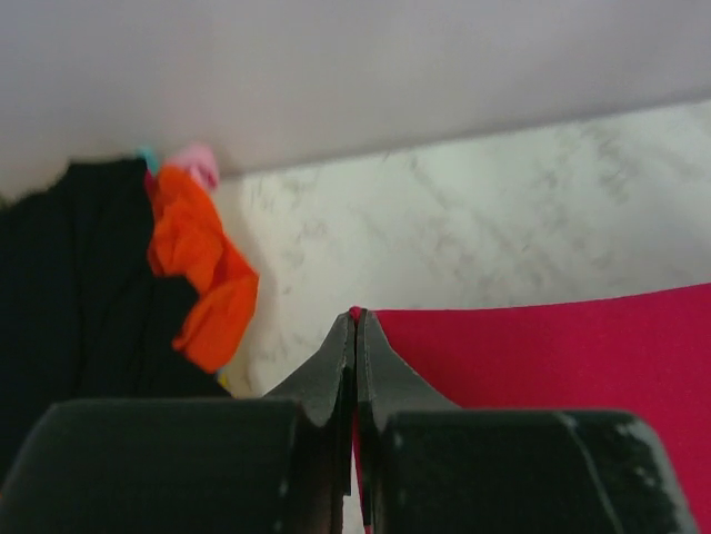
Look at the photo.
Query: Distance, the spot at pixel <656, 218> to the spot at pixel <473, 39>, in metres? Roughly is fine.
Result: 0.33 m
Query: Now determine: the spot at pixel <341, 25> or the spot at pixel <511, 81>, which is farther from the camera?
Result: the spot at pixel <511, 81>
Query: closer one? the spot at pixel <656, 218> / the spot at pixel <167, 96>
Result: the spot at pixel <167, 96>
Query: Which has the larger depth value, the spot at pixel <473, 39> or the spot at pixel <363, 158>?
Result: the spot at pixel <363, 158>
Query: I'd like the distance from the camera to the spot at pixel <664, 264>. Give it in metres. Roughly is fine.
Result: 0.53 m
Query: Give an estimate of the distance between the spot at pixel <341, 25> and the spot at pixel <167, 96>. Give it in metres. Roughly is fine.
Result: 0.19 m
